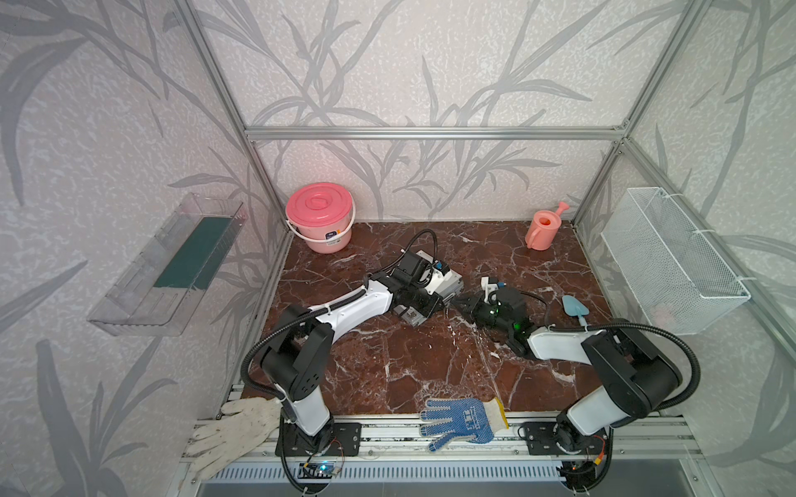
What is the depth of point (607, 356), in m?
0.47
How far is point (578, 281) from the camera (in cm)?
106.2
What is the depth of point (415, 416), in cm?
79.5
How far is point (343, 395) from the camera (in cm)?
82.1
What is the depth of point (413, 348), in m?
0.91
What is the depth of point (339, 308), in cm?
53.3
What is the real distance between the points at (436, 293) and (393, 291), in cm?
20.0
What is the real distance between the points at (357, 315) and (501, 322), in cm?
38.4
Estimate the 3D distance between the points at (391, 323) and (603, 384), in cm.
60.2
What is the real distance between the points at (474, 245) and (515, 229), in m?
0.19
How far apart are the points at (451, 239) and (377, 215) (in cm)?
32.5
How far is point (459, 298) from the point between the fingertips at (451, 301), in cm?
3.0
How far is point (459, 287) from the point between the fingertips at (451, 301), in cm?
6.8
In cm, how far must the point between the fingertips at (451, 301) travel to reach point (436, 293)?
10.2
